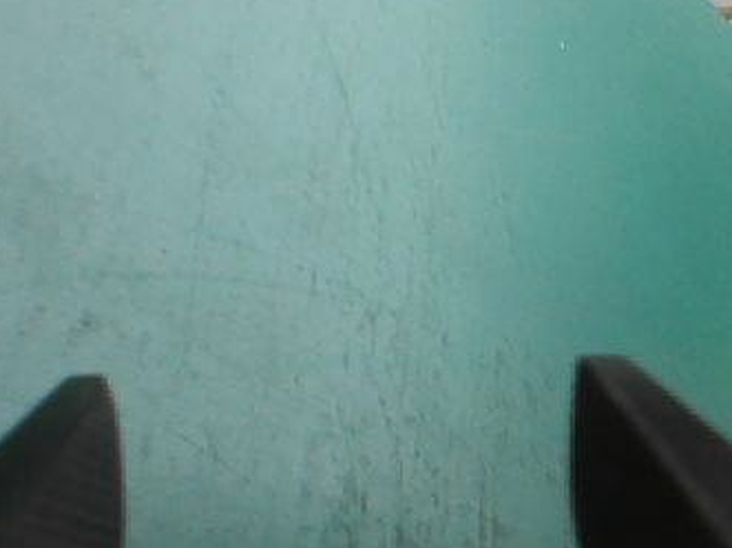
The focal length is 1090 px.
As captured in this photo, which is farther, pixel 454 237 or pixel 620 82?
pixel 620 82

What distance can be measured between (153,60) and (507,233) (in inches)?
7.37

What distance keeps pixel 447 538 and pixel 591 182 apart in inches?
8.61

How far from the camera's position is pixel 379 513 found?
13.92 inches

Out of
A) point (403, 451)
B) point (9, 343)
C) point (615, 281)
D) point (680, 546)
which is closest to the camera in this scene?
point (680, 546)

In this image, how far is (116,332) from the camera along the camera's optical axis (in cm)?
29.1

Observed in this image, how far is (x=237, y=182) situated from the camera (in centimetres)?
34.0

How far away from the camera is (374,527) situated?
350mm

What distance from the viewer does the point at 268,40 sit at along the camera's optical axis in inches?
14.54

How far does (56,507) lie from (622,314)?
449mm

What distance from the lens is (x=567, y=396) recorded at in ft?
0.356

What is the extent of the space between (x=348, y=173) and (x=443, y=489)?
113 mm

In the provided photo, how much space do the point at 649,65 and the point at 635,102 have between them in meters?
0.042

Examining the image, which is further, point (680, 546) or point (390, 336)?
point (390, 336)

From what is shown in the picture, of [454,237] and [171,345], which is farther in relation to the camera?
[454,237]

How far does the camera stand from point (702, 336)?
1.898ft

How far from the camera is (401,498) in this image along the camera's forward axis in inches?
14.32

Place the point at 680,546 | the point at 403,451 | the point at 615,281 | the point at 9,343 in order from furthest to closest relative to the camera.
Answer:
the point at 615,281 > the point at 403,451 > the point at 9,343 > the point at 680,546

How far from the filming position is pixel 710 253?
2.037 feet

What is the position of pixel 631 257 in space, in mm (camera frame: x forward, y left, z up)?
(543, -130, 9)

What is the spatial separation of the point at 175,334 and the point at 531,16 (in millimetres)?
296

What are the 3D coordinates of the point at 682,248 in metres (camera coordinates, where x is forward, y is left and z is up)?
(0.590, -0.168, 0.014)

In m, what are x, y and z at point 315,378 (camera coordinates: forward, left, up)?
(0.346, 0.016, -0.033)
